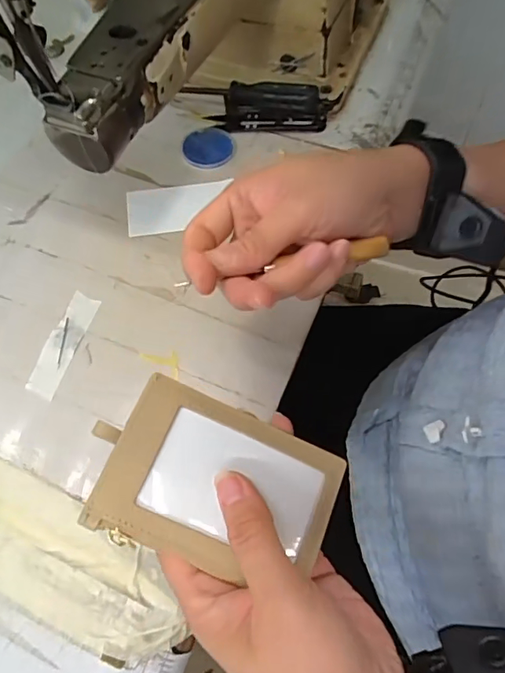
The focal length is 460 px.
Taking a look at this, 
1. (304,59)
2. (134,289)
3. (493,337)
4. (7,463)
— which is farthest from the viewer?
(304,59)

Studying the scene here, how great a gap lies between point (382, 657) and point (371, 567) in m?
0.190

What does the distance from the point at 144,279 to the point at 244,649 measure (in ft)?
0.903

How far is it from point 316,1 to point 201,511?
431 mm

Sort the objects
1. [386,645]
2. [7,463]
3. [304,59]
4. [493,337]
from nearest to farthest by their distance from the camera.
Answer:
1. [386,645]
2. [493,337]
3. [7,463]
4. [304,59]

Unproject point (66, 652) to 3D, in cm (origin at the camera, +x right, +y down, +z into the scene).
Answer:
(-10.8, 18.3, 26.8)

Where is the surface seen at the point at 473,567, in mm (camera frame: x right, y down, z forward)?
(132, 138, 276)

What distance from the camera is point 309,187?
0.232 metres

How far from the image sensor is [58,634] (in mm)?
273

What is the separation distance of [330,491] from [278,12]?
40.8cm

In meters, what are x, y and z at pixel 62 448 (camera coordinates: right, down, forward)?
(-0.132, 0.078, 0.322)

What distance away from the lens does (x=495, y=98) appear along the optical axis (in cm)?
103.1

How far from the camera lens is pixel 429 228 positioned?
274 mm

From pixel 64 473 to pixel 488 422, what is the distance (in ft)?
0.879

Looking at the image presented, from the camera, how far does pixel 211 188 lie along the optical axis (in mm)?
421

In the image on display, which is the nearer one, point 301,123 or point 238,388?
point 238,388

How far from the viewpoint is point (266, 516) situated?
0.666 ft

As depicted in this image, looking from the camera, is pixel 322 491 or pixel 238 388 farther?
pixel 238 388

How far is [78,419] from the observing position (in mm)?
329

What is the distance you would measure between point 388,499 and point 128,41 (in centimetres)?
37.1

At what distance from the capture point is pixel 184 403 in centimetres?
22.7

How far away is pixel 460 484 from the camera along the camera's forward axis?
0.291 meters

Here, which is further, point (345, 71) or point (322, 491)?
point (345, 71)
